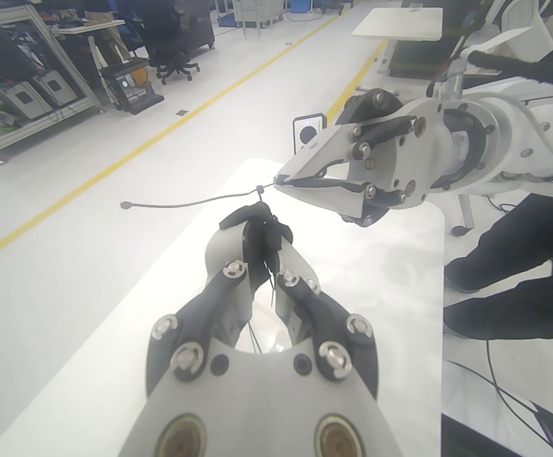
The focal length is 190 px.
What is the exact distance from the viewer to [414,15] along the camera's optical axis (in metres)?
1.638

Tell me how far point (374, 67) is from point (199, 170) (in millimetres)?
2858

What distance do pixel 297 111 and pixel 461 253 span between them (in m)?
1.961

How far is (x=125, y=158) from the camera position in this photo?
186.1cm

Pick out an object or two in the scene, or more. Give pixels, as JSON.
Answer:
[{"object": "zip tie", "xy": [194, 202]}]

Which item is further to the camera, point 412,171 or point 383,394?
point 383,394

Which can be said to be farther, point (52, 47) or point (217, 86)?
point (217, 86)

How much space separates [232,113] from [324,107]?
1049mm

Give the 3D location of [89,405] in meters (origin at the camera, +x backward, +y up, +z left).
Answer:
(-0.325, -0.301, 0.298)

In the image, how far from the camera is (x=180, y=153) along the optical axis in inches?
72.97

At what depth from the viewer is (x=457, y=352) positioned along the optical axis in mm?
850

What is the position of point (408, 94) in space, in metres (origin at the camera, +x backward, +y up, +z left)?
(-2.172, 1.485, -1.603)

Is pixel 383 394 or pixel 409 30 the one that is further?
pixel 409 30

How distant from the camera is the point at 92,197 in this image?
157.7 centimetres

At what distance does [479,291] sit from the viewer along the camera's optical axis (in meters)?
0.966

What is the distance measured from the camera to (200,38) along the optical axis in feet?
11.090

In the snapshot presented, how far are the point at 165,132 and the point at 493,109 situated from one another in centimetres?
251.5

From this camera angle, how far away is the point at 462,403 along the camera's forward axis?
0.751 meters
